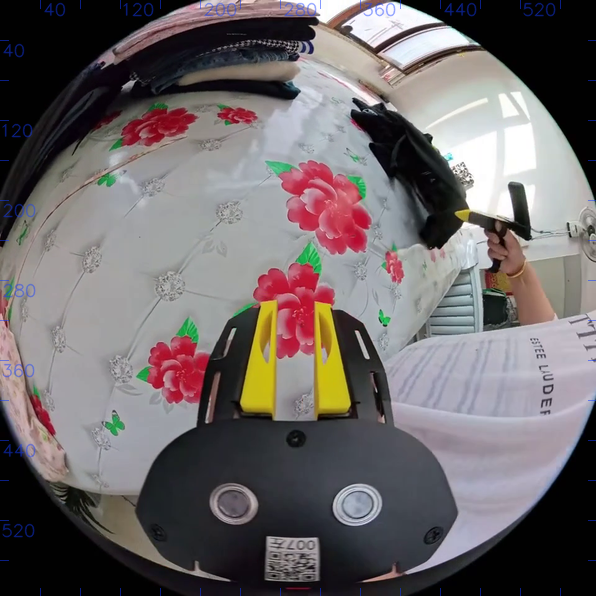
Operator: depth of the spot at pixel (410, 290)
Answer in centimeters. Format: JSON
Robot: {"value_cm": 44.8}
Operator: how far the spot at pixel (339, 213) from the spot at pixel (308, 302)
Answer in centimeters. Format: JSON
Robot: {"value_cm": 20.4}
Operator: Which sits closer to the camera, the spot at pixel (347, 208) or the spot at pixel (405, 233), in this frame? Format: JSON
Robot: {"value": "spot at pixel (347, 208)"}
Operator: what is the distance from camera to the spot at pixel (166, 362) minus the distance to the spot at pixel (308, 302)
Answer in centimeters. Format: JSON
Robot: {"value_cm": -10.5}
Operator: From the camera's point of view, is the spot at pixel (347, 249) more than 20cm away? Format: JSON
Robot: {"value": true}
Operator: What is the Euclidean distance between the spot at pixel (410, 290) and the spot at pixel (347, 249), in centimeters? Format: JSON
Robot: {"value_cm": 25.6}
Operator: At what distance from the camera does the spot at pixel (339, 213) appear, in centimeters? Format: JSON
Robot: {"value_cm": 33.7}
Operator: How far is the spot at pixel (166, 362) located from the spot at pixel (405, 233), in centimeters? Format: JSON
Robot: {"value_cm": 64.6}
